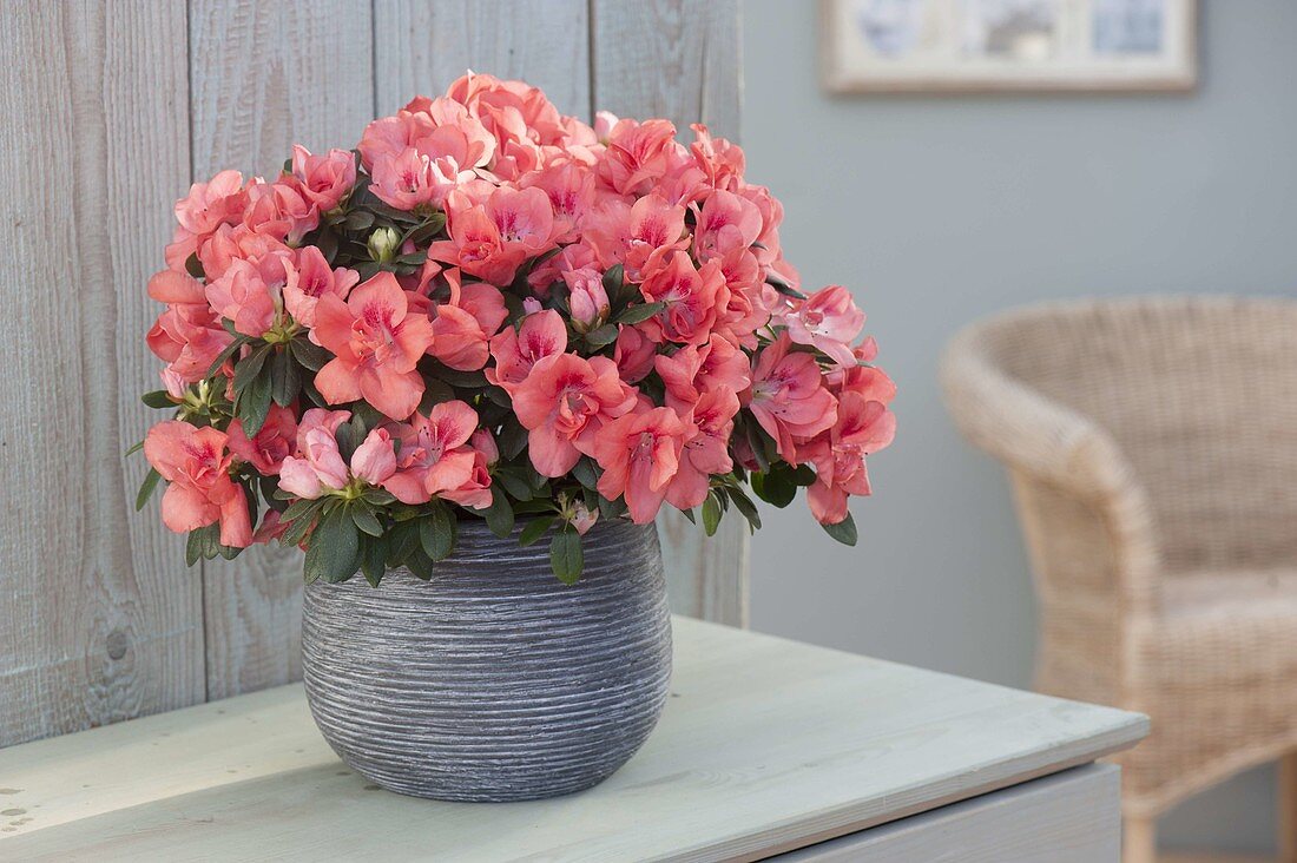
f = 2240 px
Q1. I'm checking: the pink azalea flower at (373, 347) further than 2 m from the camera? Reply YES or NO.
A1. NO

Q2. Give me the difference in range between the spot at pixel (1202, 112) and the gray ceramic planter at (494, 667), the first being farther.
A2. Approximately 1.83 m.

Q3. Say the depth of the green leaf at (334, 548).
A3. 0.98 m or so.

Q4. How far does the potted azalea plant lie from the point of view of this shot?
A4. Its depth is about 1.00 m.

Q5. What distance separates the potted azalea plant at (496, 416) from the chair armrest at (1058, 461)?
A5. Best guess: 1.35 m.

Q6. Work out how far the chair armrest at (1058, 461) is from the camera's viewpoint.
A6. Looks like 2.27 m.

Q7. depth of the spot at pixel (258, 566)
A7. 1.28 m or so.

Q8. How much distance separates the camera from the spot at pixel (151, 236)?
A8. 1.21 m, roughly.

